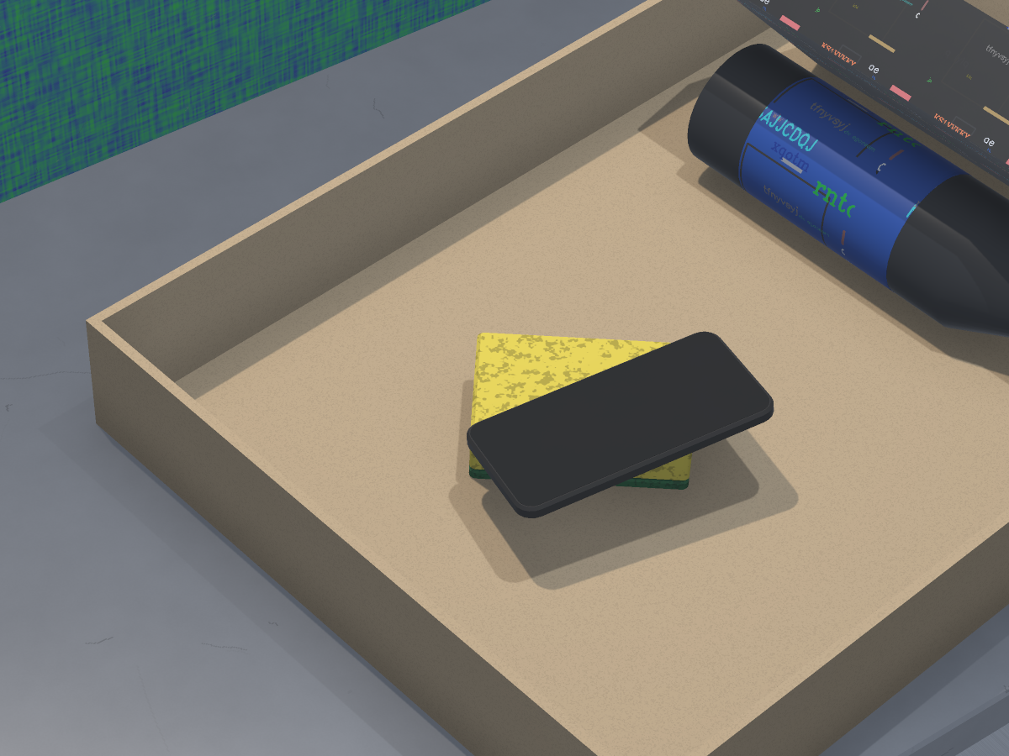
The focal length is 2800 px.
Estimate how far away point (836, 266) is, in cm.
156.6
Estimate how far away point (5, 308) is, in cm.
152.5
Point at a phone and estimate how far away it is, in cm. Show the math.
Location: (618, 424)
Edges: (490, 477), (746, 369)
Span in the image = √((746 − 490)² + (477 − 369)²) = 278 px
Actual span ≈ 14.6 cm
Depth = focal length × actual span ÷ span in the image = 2800 × 14.6 ÷ 278 = 147.1 cm
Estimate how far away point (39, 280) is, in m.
1.542
